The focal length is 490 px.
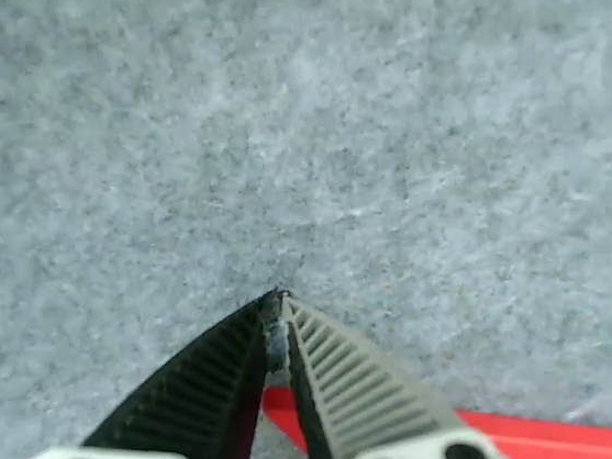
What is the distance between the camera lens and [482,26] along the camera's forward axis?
0.301 feet

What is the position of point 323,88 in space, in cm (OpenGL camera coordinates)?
(0.3, 2.7, -9.7)

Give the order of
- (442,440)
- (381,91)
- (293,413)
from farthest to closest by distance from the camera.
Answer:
(293,413) → (381,91) → (442,440)

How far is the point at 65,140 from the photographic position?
10.3 centimetres

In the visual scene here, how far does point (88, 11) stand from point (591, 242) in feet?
0.368

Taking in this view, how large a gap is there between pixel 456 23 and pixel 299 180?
4.2 centimetres

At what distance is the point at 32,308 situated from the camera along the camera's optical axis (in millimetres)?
119

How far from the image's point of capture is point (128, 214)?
0.357 ft

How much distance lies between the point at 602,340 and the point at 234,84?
10.1cm

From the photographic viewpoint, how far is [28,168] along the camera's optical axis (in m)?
0.106

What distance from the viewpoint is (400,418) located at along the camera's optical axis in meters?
0.084

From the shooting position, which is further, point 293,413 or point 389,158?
point 293,413

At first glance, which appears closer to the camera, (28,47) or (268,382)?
(28,47)

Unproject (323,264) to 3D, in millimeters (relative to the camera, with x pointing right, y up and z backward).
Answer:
(4, -8, -111)

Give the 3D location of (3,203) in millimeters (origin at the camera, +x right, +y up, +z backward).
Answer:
(-66, 6, -110)

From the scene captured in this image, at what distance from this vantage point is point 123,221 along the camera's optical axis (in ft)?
0.359

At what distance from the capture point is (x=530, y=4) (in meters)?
0.090

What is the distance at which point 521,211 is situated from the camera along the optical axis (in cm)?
10.5

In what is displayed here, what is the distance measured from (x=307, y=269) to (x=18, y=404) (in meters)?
0.087

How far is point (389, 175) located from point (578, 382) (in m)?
0.071

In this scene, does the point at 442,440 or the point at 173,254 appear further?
the point at 173,254

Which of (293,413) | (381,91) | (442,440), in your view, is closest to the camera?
(442,440)
